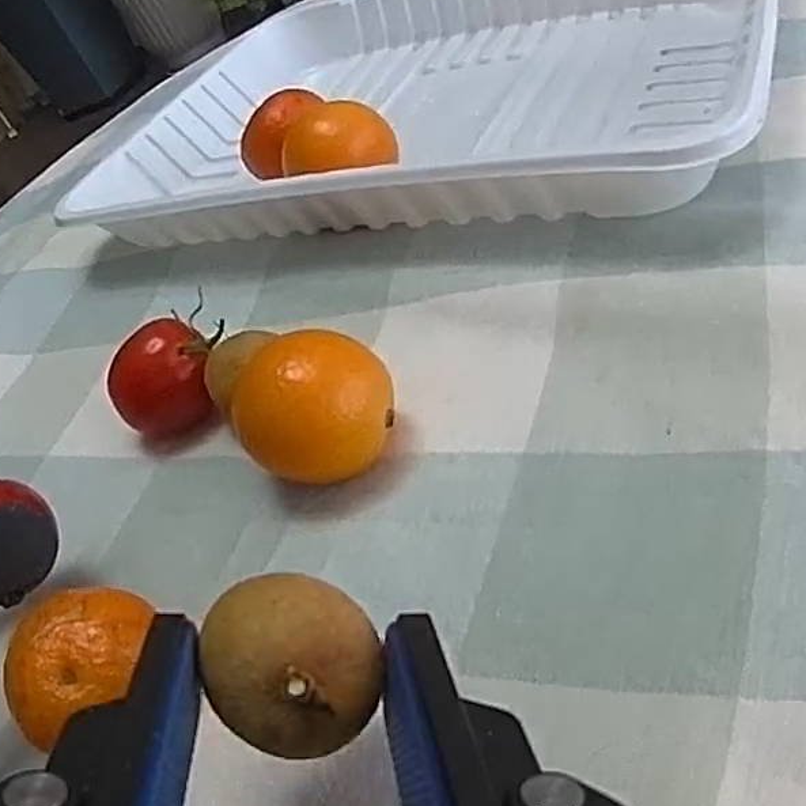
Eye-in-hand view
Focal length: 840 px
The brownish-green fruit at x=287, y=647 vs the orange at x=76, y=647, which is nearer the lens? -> the brownish-green fruit
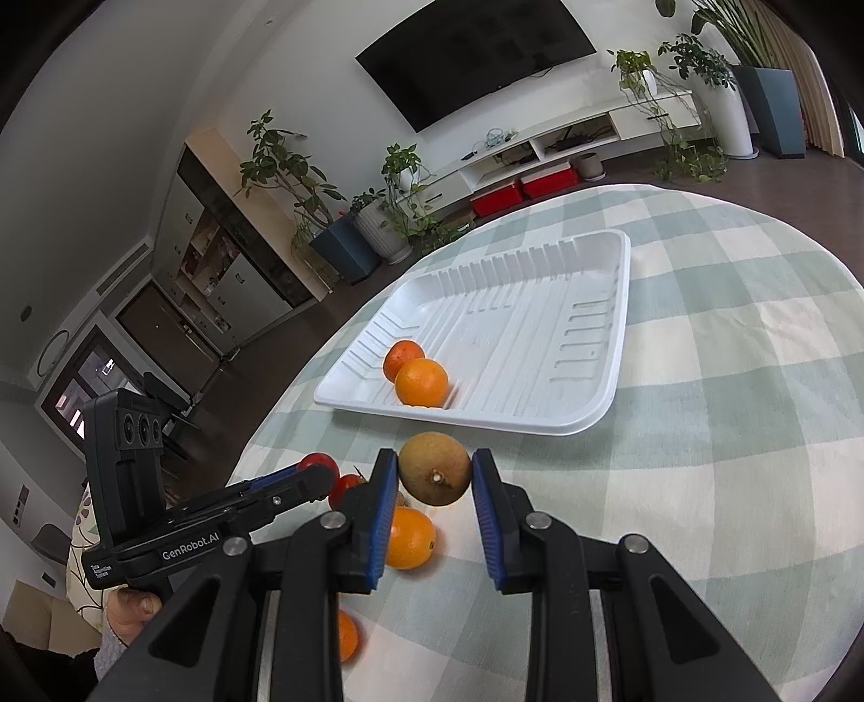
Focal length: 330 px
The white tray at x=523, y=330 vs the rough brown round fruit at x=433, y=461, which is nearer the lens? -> the rough brown round fruit
